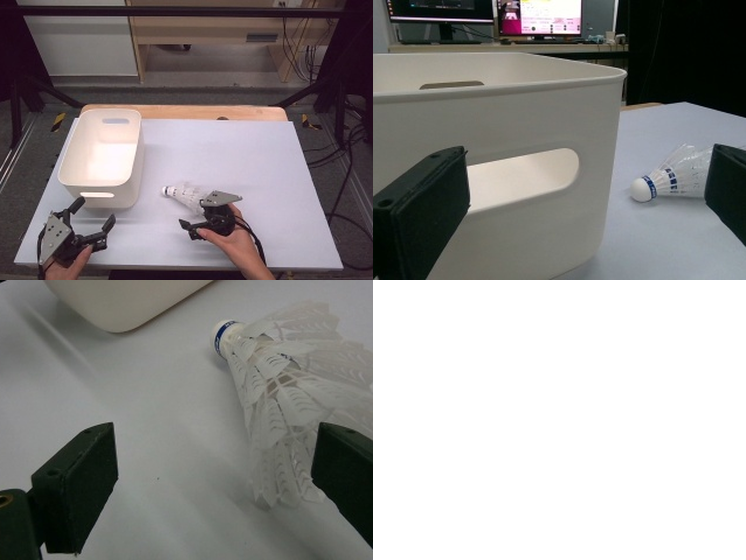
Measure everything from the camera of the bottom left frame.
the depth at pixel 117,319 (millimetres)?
212 millimetres
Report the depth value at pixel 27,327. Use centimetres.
27.4 centimetres
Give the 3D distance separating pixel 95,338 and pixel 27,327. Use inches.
3.8 inches
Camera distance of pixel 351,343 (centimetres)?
16.4 centimetres
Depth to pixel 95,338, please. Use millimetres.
236 millimetres
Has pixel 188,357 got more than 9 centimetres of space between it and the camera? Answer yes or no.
yes
